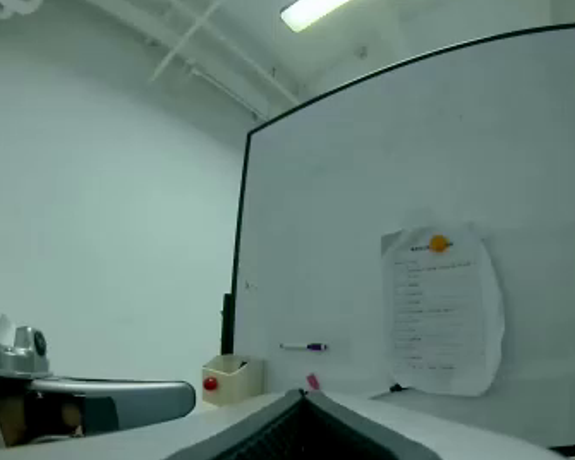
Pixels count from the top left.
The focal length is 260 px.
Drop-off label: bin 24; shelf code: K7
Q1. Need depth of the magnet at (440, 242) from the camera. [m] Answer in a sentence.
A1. The range from the camera to the magnet at (440, 242) is 0.44m.

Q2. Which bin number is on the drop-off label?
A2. Bin 24.

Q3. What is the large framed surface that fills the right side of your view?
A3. It is a whiteboard with a thin black frame.

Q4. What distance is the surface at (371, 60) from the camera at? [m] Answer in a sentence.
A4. The distance from the camera to the surface at (371, 60) is 2.58m.

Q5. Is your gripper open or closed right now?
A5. I can't tell for sure, because the dark shape at the bottom edge of my view doesn't clearly show whether the jaws are apart.

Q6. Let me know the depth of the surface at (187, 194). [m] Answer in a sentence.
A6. Along the camera's viewing axis, the surface at (187, 194) is 2.24m out.

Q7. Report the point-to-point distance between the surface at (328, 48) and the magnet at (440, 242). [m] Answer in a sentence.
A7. Measured point to point, the surface at (328, 48) and the magnet at (440, 242) are 3.07m apart.

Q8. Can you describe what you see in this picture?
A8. I see a room with pale walls and a lit ceiling light, and a whiteboard holding a pinned sheet of paper, a marker and a small cream-coloured box, with a grey device off to the left.

